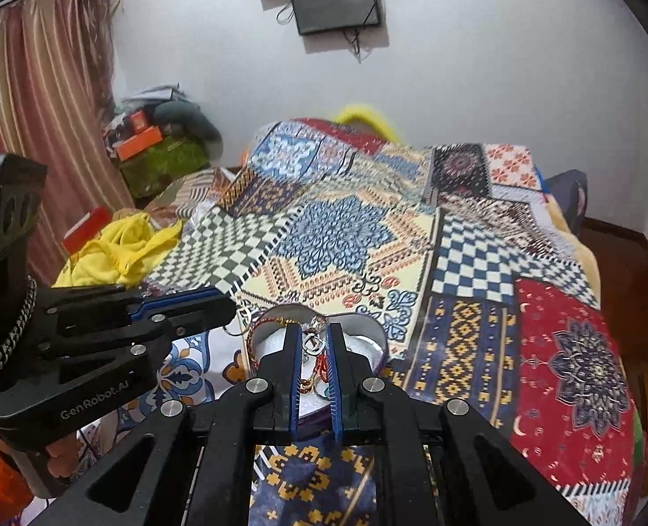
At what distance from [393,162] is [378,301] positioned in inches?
19.07

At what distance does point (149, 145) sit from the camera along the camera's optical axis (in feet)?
3.886

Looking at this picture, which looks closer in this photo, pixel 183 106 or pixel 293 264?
pixel 293 264

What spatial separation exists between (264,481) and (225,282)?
0.193 m

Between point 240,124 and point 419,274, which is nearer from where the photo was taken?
point 419,274

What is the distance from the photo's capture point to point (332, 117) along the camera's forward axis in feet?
4.154

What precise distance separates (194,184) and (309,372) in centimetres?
105.5

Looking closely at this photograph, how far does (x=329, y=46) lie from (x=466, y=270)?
128.9 cm

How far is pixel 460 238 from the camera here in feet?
0.907

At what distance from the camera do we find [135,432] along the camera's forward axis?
0.049 metres

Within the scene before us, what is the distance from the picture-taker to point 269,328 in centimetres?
20.3

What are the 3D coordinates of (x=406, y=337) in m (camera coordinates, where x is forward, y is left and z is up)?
(0.209, -0.068, -0.060)

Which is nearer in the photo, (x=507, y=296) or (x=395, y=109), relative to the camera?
(x=507, y=296)

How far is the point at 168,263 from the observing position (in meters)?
0.379

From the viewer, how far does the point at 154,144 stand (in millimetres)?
1201

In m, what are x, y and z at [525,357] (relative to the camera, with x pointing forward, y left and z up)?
(0.164, -0.161, -0.074)

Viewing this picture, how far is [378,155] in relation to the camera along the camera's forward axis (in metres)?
0.626

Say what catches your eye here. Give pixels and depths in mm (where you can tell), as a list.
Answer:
- small silver ring [311, 343]
- wall screen [335, 4]
- purple heart-shaped tin [364, 326]: 194 mm
